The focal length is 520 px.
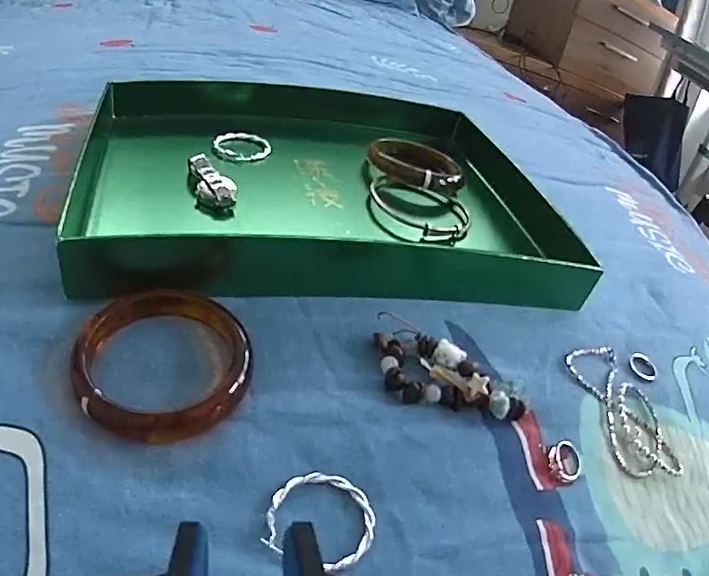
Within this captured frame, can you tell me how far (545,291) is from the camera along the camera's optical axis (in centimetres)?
29.7

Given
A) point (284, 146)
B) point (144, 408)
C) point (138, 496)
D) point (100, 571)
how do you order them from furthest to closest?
1. point (284, 146)
2. point (144, 408)
3. point (138, 496)
4. point (100, 571)

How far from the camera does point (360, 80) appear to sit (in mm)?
598

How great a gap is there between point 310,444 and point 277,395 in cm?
2.6

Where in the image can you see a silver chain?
(626, 413)

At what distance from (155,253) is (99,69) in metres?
0.39

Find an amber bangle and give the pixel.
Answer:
[160,373]

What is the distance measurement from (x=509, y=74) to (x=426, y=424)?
3.124ft

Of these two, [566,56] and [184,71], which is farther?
[566,56]

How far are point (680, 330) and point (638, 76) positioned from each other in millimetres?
1815

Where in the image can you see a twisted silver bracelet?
[322,522]

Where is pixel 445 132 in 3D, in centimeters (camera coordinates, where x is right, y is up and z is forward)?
(8.6, 14.2, 45.7)

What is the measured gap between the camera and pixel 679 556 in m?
0.20

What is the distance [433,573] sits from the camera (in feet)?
0.55

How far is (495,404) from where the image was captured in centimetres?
22.2

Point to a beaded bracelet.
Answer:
[439,373]

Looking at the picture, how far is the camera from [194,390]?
0.20 meters

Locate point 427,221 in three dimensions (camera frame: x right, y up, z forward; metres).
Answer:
(0.048, 0.044, 0.338)

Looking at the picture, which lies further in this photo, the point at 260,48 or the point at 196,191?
the point at 260,48

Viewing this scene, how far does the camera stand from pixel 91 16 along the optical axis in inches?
28.07

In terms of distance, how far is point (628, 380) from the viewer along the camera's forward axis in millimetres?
280

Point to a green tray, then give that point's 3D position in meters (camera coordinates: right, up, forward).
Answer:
(322, 269), at (-0.015, 0.009, 0.247)
